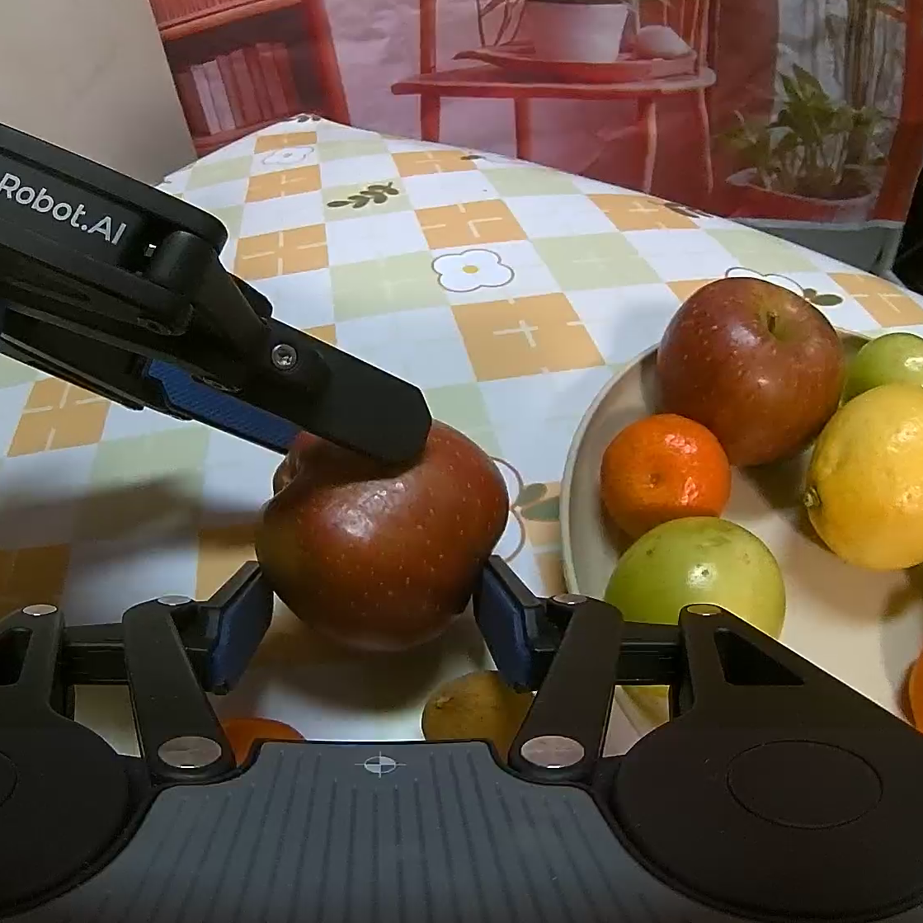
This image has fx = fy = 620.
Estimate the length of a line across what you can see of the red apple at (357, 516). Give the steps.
Real size: about 4.9 cm
Edge pixels: (275, 475), (477, 575)
Size in pixels = sqrt((477 - 275)^2 + (575 - 475)^2) = 225 px
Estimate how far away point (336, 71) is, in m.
0.681
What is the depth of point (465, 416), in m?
0.232
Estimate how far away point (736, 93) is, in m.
0.683
